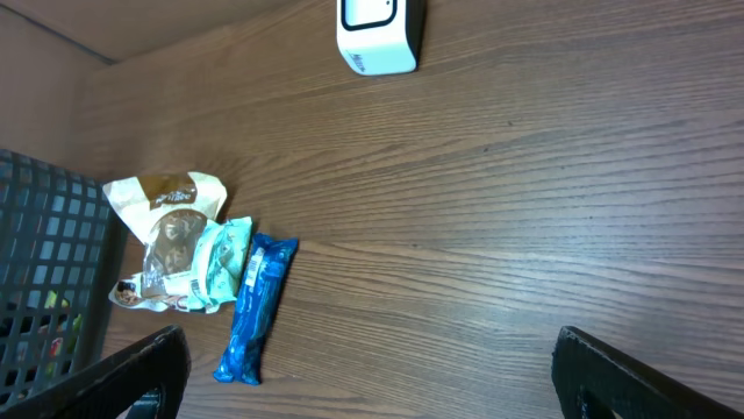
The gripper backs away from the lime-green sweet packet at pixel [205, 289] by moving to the right.
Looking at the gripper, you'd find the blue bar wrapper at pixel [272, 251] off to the left in this shot.
